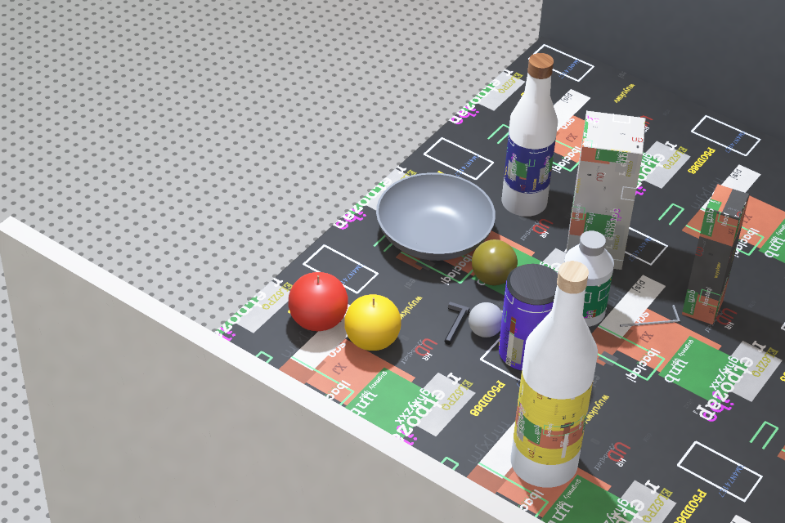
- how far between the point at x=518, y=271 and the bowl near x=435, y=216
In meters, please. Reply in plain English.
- Roughly 0.26 m in a straight line.
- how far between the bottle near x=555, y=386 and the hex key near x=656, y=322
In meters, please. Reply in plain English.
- Roughly 0.34 m in a straight line.
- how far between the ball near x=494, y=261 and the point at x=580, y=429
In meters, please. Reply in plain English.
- Roughly 0.30 m in a straight line.
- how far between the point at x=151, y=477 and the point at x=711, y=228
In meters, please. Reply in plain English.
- Roughly 0.71 m in a straight line.
